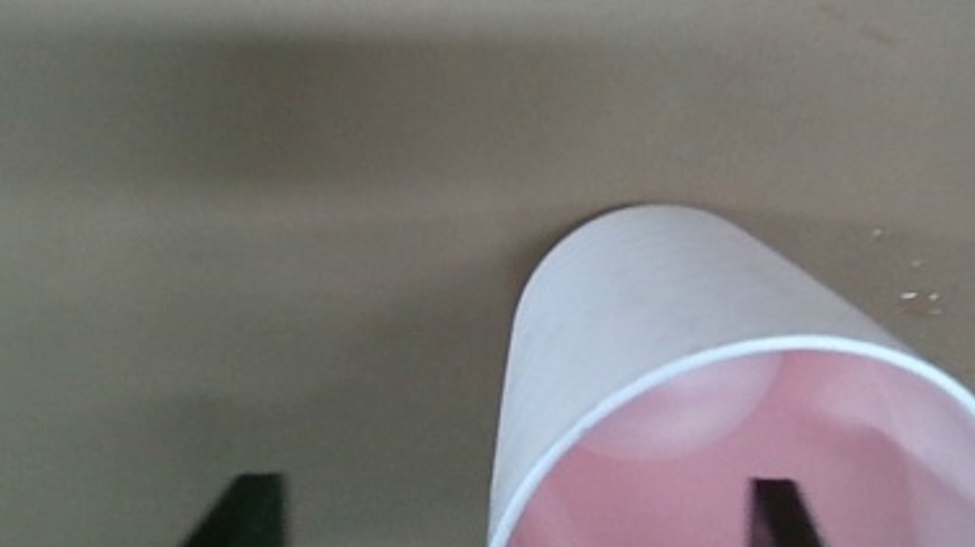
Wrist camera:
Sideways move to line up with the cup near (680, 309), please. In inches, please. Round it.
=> Right 1 inch.
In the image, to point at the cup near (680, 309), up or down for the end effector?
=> Up.
